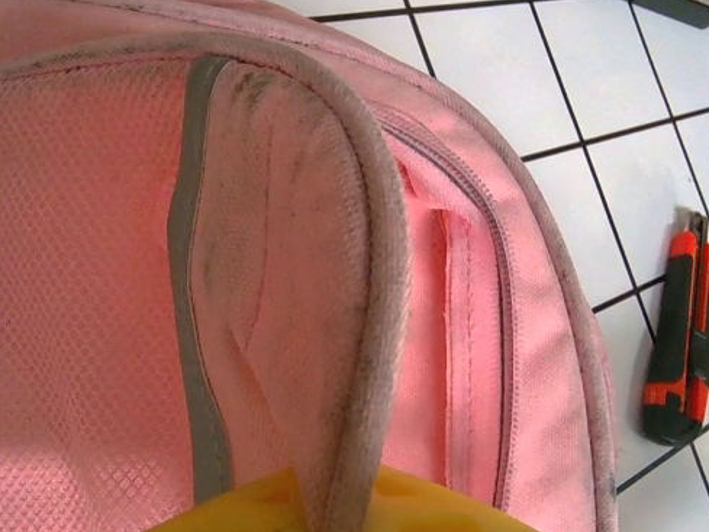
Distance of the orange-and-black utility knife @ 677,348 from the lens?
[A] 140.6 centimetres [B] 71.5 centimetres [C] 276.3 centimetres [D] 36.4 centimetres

[D] 36.4 centimetres

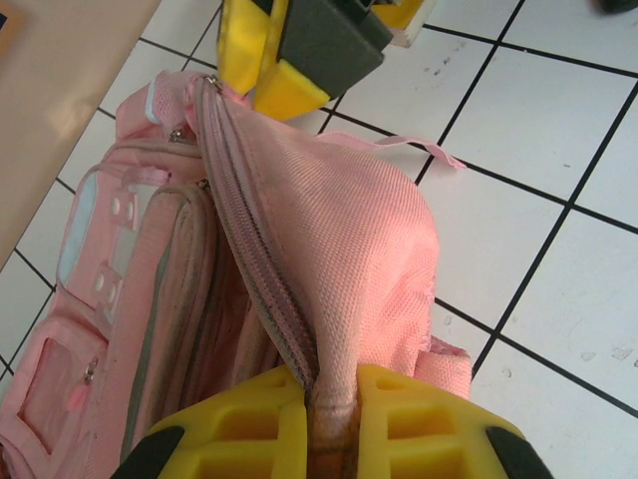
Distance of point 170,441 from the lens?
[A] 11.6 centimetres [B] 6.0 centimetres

[B] 6.0 centimetres

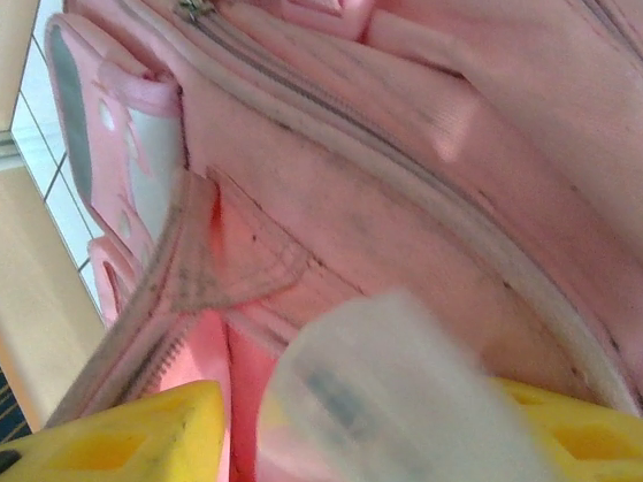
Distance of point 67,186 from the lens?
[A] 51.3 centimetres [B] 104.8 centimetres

[A] 51.3 centimetres

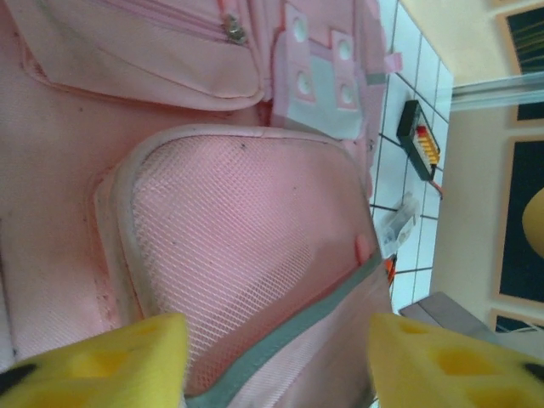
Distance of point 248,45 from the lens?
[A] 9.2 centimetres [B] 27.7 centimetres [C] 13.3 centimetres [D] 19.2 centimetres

[D] 19.2 centimetres

